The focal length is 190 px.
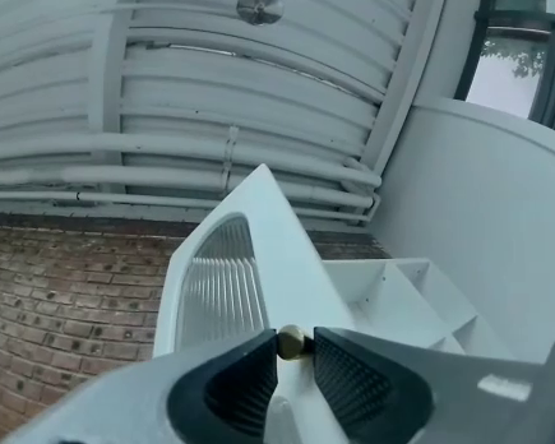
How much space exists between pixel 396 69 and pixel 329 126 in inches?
27.67

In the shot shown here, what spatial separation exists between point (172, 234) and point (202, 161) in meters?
0.552

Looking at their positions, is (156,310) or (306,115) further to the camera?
(306,115)

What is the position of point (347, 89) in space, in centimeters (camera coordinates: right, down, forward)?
(49.1, -96.1, 120.0)

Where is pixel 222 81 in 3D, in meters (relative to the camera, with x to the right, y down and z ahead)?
(-0.338, -0.862, 1.025)

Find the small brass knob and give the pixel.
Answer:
[292, 346]

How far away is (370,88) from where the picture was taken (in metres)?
1.185

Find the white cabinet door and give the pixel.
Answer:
(259, 234)

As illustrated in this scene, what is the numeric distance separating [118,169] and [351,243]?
146.8cm

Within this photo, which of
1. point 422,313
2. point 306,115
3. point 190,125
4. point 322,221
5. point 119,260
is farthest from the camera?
point 322,221

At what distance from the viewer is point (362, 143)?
1442mm

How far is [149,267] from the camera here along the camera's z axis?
0.731m

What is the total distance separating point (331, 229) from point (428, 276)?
0.768m

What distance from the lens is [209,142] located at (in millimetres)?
863

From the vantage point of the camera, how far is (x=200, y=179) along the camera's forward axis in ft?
3.034

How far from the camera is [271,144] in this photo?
1.311 m

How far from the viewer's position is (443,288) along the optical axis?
2.047 feet

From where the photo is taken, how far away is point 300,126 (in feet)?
4.205
